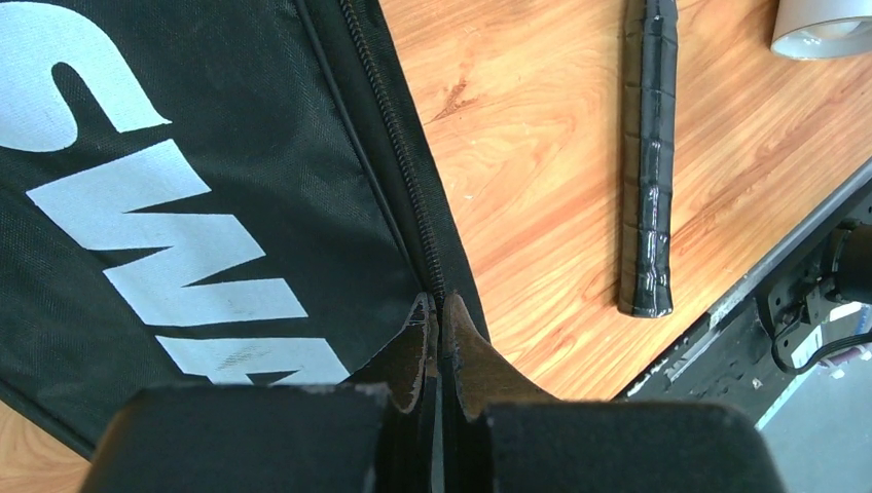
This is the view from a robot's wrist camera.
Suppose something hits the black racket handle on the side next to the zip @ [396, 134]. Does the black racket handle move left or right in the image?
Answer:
Right.
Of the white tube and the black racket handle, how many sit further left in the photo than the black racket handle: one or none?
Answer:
None.
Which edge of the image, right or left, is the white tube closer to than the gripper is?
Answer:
Right.
